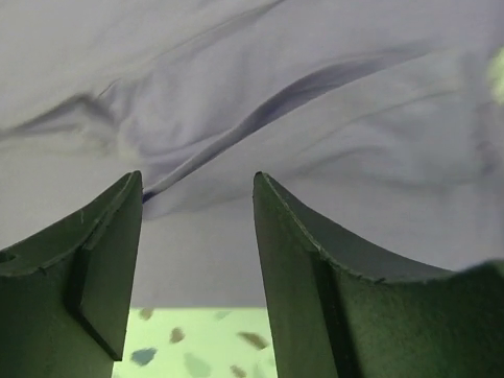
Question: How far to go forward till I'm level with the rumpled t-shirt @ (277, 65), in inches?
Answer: 3.9 inches

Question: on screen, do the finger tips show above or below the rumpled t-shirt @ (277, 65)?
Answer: below

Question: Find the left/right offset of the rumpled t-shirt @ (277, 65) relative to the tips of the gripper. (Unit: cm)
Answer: right: 4.5 centimeters

